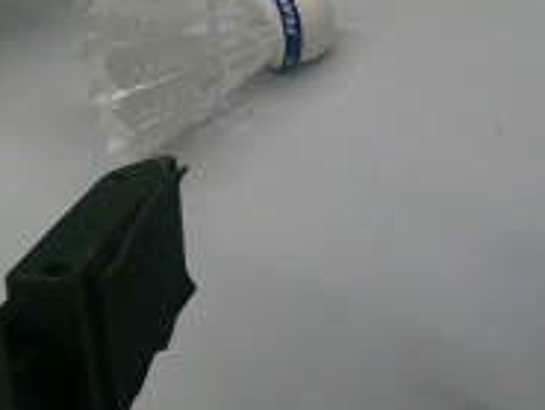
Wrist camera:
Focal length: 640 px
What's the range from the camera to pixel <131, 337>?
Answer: Somewhere near 78 mm.
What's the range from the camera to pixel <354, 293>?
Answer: Somewhere near 146 mm.
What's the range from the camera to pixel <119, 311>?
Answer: Somewhere near 75 mm.
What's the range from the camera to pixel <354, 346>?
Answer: Somewhere near 137 mm.
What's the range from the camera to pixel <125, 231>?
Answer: Somewhere near 80 mm.
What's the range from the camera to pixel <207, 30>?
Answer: Somewhere near 181 mm.
